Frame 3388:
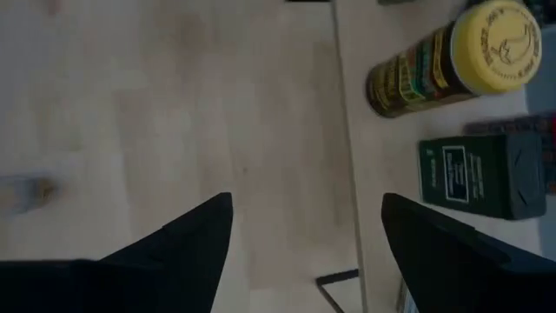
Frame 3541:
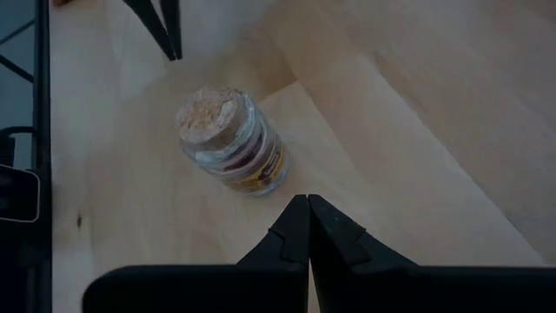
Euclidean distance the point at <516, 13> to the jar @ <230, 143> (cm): 18
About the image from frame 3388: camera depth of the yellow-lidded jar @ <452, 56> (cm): 15
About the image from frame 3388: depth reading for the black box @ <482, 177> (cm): 20
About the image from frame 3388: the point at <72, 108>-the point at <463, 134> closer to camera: point at <463, 134>
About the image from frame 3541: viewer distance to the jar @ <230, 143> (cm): 12
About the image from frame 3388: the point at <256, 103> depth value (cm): 38
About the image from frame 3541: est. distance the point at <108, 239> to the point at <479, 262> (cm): 22
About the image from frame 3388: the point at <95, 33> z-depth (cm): 34
